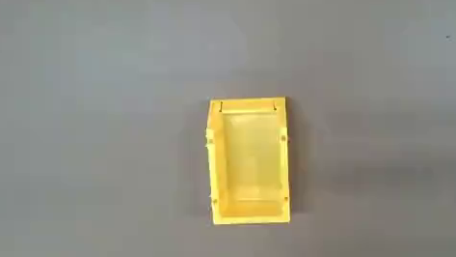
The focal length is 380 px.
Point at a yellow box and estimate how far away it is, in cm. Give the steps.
Position in the image: (247, 160)
Edge pixels: (245, 98), (250, 223)
Size in the image = sqrt((250 - 245)^2 + (223 - 98)^2) = 125 px
True size ≈ 18.6 cm
Depth = focal length * true size / size in the image = 380 * 18.6 / 125 = 56.5 cm
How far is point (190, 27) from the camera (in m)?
0.570
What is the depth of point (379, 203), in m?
0.620
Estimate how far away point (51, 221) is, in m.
0.630
